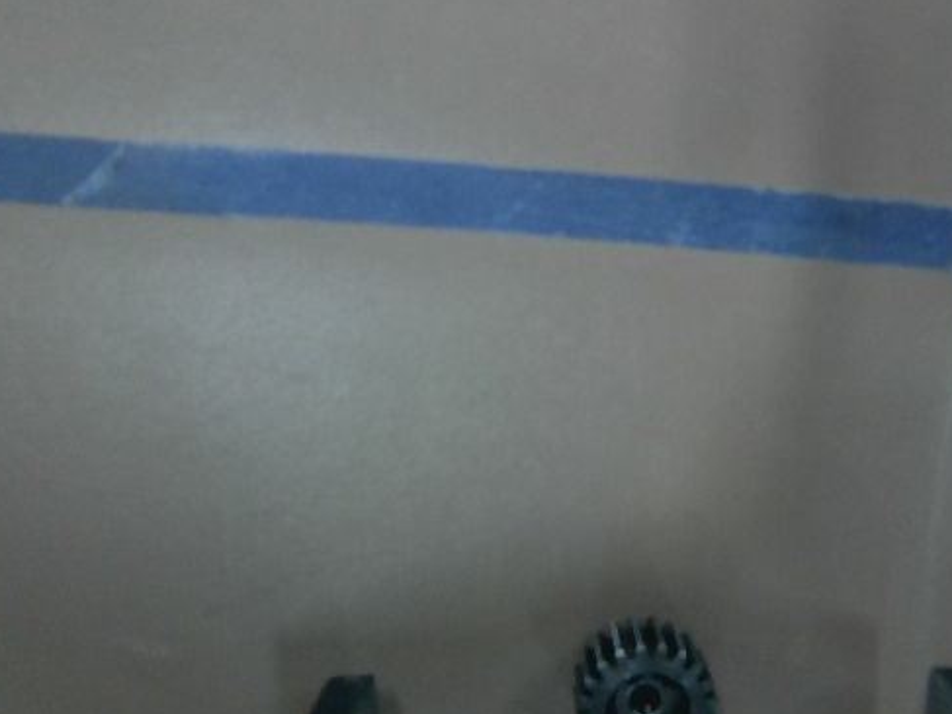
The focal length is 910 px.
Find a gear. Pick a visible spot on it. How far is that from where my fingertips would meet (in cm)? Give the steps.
Where the fingertips would meet: pixel (646, 692), depth ≈ 16.0 cm
Gear: pixel (642, 677), depth ≈ 14.2 cm
Forward = object depth - fingertip depth = 14.2 - 16.0 = -1.8 cm
Right of the fingertips ≈ -0.2 cm
Down from the fingertips ≈ -0.9 cm
Straight-line distance = √(forward² + right² + down²) = √((-1.8)² + (-0.2)² + (-0.9)²) = 2.0 cm
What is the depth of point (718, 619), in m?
0.148
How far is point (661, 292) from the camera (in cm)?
14.0
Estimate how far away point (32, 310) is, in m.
0.136
